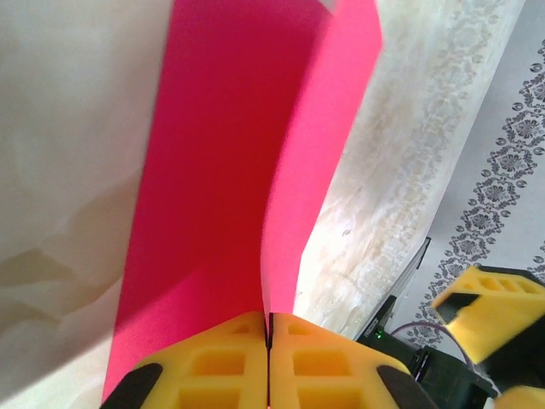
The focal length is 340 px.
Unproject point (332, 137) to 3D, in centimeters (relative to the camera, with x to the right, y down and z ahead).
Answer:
(2.8, -3.0, 14.2)

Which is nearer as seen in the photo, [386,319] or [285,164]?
[285,164]

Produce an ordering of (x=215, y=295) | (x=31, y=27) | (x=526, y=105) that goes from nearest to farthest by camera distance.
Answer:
(x=31, y=27) → (x=215, y=295) → (x=526, y=105)

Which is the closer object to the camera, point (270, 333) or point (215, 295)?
point (270, 333)

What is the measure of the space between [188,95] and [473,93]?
1.423 feet

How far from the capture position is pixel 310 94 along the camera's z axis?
0.374 feet

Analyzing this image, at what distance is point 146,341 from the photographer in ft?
0.316

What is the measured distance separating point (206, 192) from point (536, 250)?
69.5 centimetres

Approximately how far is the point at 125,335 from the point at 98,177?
47 mm

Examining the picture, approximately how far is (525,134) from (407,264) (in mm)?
286

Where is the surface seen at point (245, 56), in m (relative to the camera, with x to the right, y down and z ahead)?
(-0.005, -0.037, 0.083)

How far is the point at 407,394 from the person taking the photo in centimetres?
5.5

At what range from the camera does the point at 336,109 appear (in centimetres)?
13.5

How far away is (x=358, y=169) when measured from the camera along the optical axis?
0.184 meters

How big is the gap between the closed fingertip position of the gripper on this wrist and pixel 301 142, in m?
0.066

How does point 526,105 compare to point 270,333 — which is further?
point 526,105

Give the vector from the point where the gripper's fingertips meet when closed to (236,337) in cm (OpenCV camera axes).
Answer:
(-0.8, -0.5, -1.9)

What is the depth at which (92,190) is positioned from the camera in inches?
2.63

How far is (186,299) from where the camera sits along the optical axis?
0.102 metres

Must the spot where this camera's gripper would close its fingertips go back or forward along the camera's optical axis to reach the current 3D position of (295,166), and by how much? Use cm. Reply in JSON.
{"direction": "forward", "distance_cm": 3.2}

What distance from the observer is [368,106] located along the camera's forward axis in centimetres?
16.0

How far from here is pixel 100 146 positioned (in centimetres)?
6.5

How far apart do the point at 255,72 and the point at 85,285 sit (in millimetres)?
66

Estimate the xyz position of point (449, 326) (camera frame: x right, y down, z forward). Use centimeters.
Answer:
(9.8, 6.4, 17.9)

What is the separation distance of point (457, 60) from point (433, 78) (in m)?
0.061

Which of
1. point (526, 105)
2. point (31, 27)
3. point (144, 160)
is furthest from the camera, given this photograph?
point (526, 105)

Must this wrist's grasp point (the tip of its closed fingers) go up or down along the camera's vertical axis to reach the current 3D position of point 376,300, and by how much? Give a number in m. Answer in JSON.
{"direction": "down", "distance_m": 0.087}
